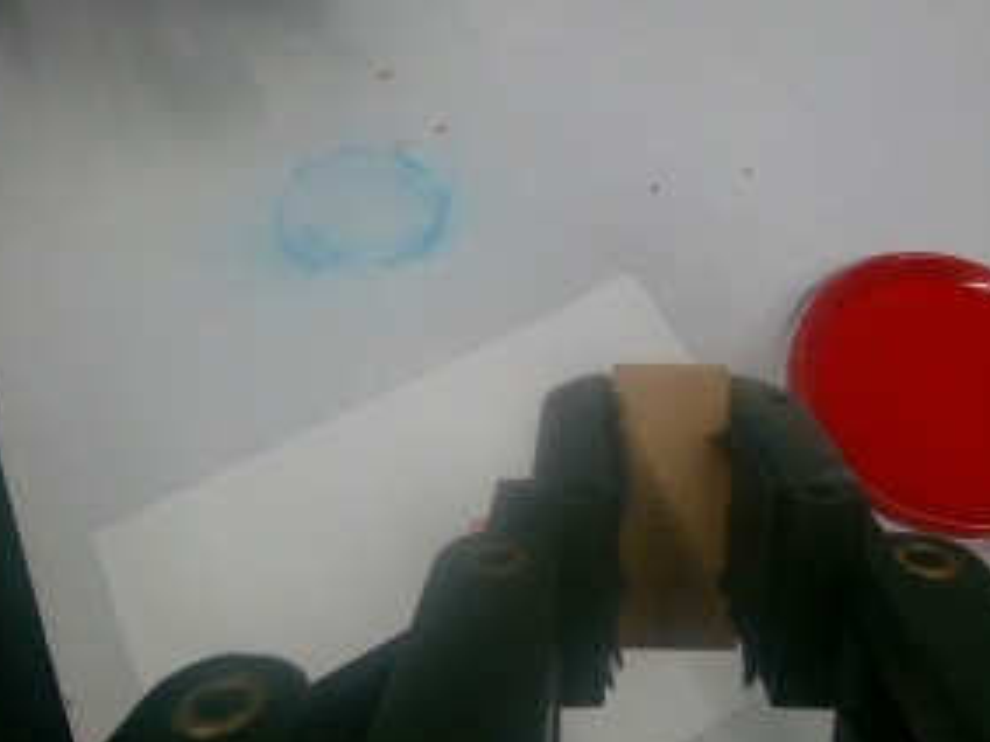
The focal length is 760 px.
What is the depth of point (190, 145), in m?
0.223
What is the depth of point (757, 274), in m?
0.212
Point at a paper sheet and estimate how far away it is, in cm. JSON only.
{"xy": [274, 565], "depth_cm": 17.4}
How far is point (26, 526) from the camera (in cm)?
17.6
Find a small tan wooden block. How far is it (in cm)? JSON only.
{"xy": [673, 393], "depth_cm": 9.7}
